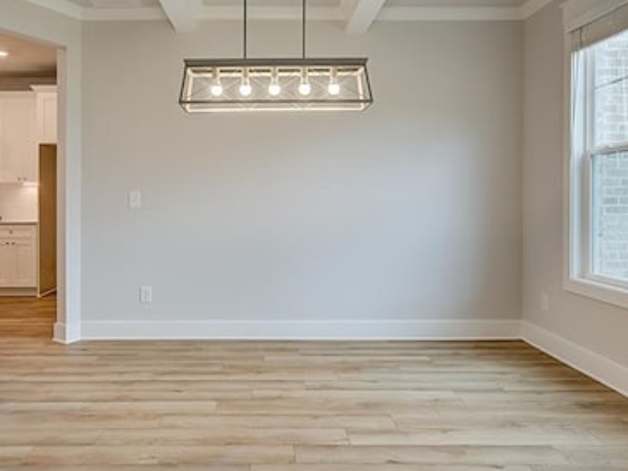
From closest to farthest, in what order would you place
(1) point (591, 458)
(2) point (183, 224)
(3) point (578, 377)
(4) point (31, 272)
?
(1) point (591, 458)
(3) point (578, 377)
(2) point (183, 224)
(4) point (31, 272)

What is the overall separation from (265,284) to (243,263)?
256 mm

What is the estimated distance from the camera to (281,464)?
2.46 m

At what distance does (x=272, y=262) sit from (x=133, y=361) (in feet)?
4.52

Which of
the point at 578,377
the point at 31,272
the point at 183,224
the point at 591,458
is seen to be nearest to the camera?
the point at 591,458

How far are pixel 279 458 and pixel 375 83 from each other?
317 centimetres

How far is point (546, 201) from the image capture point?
4435 mm

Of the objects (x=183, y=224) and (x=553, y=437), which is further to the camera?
(x=183, y=224)

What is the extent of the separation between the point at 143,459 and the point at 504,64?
160 inches

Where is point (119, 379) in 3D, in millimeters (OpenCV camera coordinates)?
(-1266, 928, 3529)

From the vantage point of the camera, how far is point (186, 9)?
403cm

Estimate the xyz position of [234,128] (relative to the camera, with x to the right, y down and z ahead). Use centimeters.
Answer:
(-67, -90, 454)

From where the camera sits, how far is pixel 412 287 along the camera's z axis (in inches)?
188

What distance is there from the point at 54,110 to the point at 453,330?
5.09m

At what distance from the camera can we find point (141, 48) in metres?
4.42

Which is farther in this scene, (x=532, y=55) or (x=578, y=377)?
(x=532, y=55)

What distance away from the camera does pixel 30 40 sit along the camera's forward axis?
4.01 m

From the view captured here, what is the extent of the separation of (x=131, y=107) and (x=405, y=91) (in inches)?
90.0

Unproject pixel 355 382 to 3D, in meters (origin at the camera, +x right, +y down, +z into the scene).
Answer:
(0.25, 0.93, 3.60)

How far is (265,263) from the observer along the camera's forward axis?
4.64 metres

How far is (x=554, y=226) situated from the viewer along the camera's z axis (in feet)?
14.2

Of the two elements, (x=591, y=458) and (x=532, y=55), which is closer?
(x=591, y=458)

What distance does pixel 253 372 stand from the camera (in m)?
3.75
